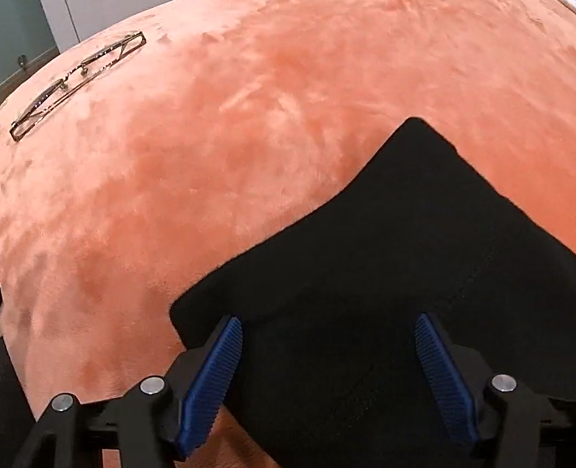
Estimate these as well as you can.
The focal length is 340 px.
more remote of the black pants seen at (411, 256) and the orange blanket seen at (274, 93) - The orange blanket.
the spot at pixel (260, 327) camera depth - 12.8 centimeters.
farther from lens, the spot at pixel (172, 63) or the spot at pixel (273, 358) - The spot at pixel (172, 63).
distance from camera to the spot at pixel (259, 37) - 22.4 centimeters.
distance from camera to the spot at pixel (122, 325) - 12.4 centimeters.
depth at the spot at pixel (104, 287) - 13.1 centimeters.
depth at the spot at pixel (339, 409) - 11.1 centimeters.
